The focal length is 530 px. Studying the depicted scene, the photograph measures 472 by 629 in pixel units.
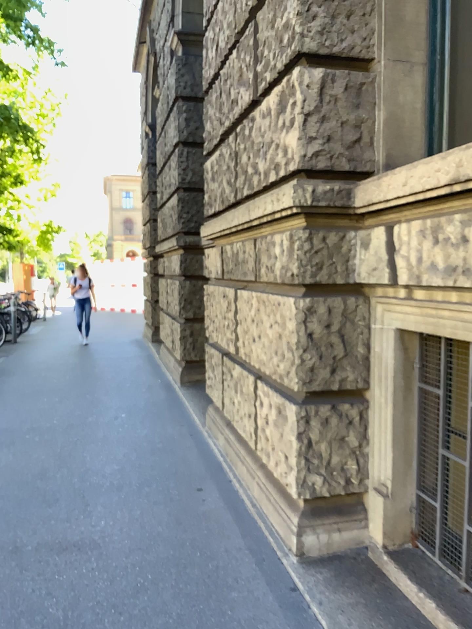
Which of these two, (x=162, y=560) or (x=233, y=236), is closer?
(x=162, y=560)

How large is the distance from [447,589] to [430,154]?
6.06 feet

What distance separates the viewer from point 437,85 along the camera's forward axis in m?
2.45

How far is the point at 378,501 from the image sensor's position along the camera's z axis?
251 centimetres

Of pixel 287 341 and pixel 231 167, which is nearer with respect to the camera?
pixel 287 341

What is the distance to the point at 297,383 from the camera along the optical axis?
245cm

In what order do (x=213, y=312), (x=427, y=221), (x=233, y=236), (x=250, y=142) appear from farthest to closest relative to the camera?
1. (x=213, y=312)
2. (x=233, y=236)
3. (x=250, y=142)
4. (x=427, y=221)

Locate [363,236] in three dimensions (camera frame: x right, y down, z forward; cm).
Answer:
(57, -35, 240)

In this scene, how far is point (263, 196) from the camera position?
278cm

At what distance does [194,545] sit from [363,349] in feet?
4.36

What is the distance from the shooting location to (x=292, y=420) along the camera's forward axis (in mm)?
2504

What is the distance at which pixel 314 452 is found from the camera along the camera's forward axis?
8.22ft

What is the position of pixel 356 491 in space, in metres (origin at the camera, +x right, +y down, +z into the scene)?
(0.58, 0.87, 2.60)

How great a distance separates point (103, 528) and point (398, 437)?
1.70 m

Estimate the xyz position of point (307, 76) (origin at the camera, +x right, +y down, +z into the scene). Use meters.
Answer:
(0.31, -1.04, 2.33)

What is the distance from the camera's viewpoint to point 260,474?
10.1 feet

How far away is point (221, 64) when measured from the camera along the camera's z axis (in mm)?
3793

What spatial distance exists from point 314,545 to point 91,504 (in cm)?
146

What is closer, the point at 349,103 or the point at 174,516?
the point at 349,103

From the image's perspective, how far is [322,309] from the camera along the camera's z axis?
2465 millimetres

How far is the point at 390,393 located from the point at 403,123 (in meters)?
1.22

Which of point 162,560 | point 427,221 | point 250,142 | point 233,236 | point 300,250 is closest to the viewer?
point 427,221

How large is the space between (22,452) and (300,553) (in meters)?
2.63
